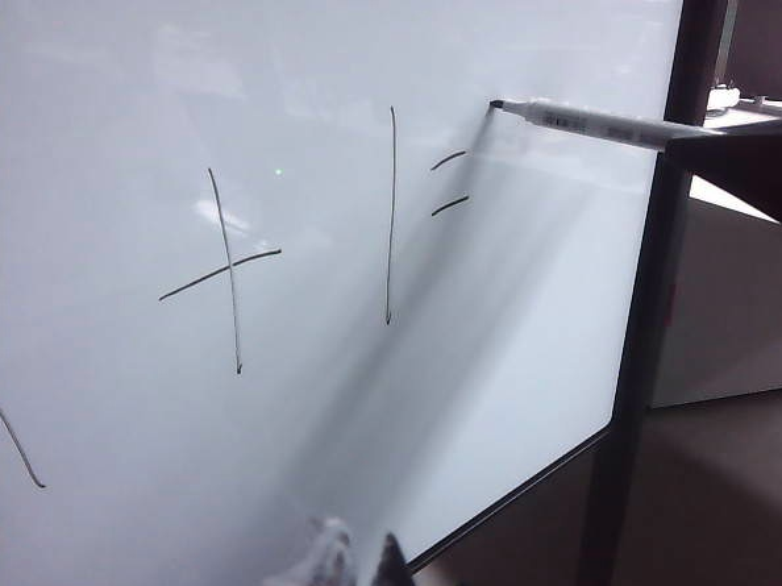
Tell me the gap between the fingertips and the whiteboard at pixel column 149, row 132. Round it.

21 centimeters

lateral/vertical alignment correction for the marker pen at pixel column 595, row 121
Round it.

10 centimeters right, 1 centimeter up

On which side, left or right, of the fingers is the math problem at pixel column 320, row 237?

left

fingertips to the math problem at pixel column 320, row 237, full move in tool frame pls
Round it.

5 centimeters left / 4 centimeters down / 23 centimeters forward

